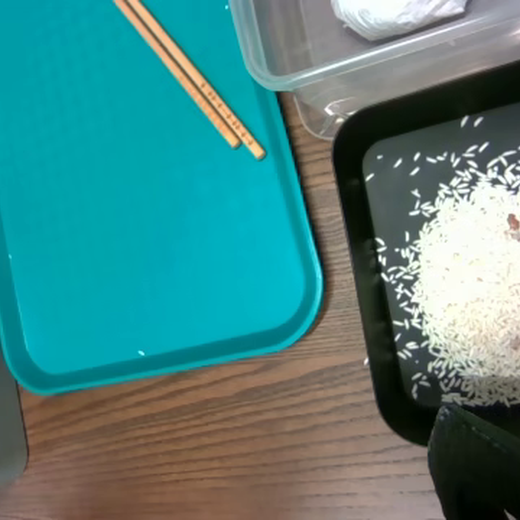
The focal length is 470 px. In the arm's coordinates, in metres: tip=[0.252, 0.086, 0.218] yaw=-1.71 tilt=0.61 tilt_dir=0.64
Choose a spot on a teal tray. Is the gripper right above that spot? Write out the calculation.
Teal tray: at (155, 266)
Spot straight below the gripper: (360, 314)
Error right in the picture ≈ -0.157 m
Error up in the picture ≈ 0.026 m
Picture right, in the arm's axes = (cos(yaw), sin(yaw)) = (cos(-1.71), sin(-1.71)) = (-0.139, -0.990)
Picture up, in the arm's axes = (-sin(yaw), cos(yaw)) = (0.990, -0.139)
Move = error right * picture right + error up * picture up = -0.157 * (-0.139, -0.990) + 0.026 * (0.990, -0.139) = (0.048, 0.152) m
New position = tip + move = (0.252, 0.086) + (0.048, 0.152) = (0.300, 0.238) m
Distance to move = sqrt(0.048^2 + 0.152^2) = 0.159 m
Lined up (within 0.02 m)? 0.159 >= 0.02, so no
